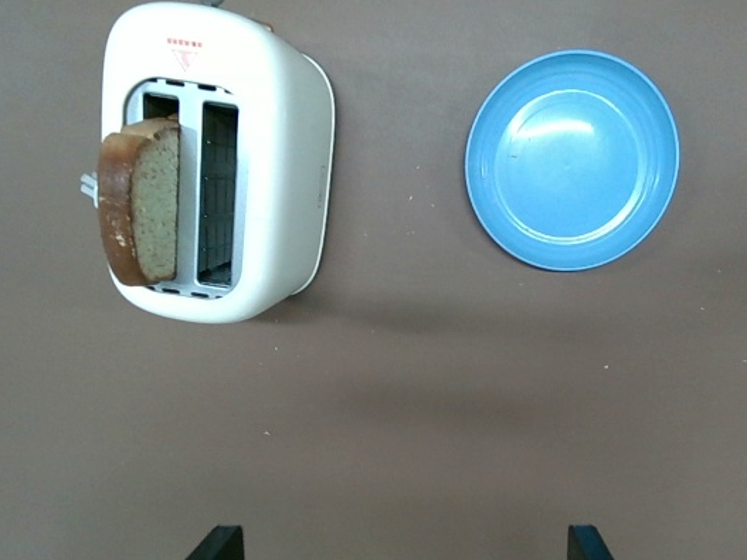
- For someone behind the camera facing the same way, is the toaster on their right-hand side?
= no
- If the image were mirrored left to right before planning, on which side, left or right, would the blue plate at column 571, row 146 appear?
= left
